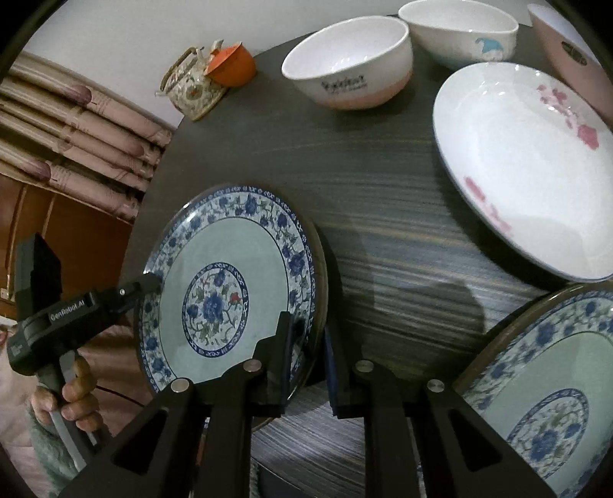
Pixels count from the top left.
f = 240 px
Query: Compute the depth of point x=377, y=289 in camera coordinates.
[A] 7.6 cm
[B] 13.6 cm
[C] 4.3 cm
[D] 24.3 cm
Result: B
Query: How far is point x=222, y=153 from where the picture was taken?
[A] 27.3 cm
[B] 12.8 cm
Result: A
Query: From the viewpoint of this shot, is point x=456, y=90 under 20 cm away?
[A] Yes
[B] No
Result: A
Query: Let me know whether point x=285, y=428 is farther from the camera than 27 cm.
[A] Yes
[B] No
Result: B
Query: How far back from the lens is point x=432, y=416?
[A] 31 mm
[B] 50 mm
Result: B
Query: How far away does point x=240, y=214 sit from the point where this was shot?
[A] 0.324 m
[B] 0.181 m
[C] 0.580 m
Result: B
